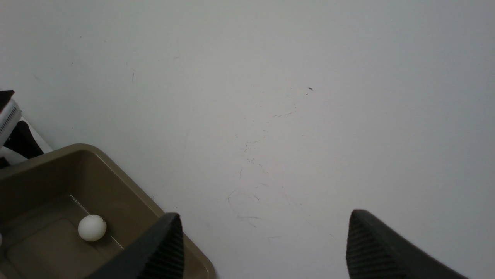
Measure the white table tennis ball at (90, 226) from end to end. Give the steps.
True span ≈ 3.9 cm
Edges: (82, 218), (101, 237)
Apparent span = sqrt((101 - 82)^2 + (237 - 218)^2) = 27 px
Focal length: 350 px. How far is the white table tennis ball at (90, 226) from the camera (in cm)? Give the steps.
Depth = focal length * true span / apparent span = 350 * 3.9 / 27 = 50.6 cm
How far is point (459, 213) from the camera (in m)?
0.390
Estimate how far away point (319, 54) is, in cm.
39.9
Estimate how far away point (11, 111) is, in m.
0.434
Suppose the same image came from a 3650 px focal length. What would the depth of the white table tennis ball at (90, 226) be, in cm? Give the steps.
Depth = focal length * true span / apparent span = 3650 * 3.9 / 27 = 527.2 cm
